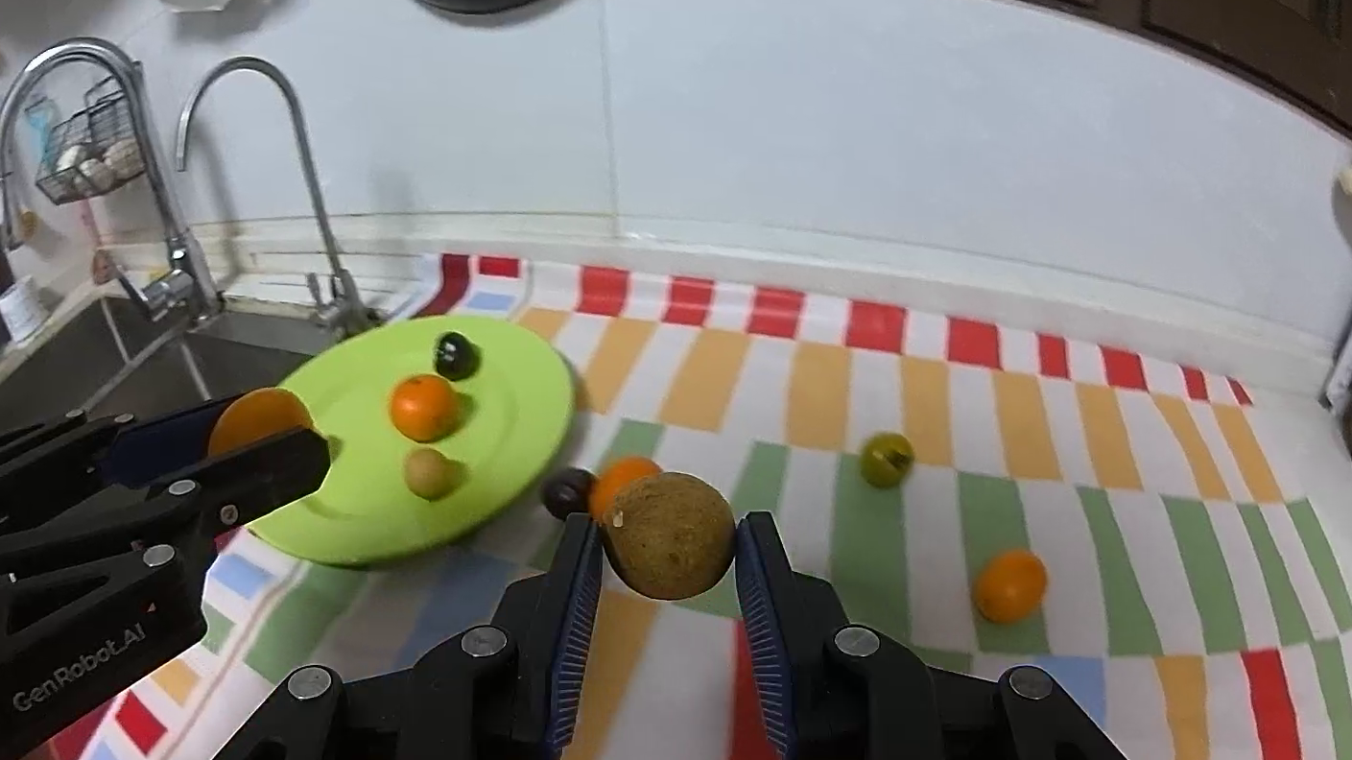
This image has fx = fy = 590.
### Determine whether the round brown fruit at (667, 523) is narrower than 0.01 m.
no

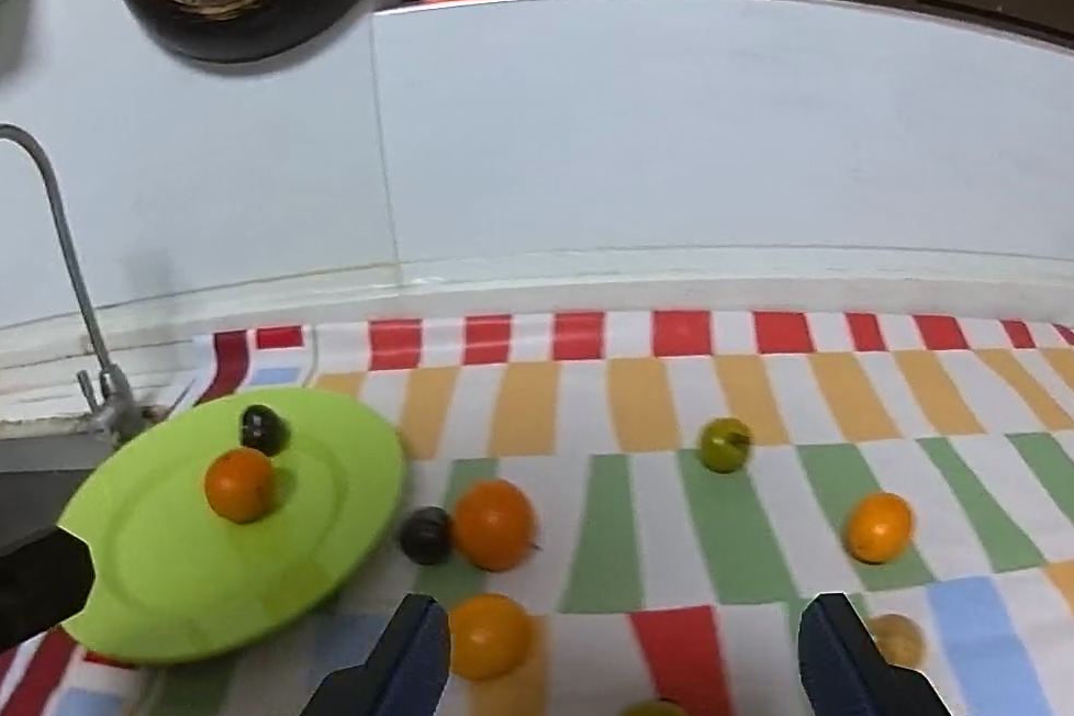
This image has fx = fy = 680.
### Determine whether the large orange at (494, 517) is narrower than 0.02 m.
no

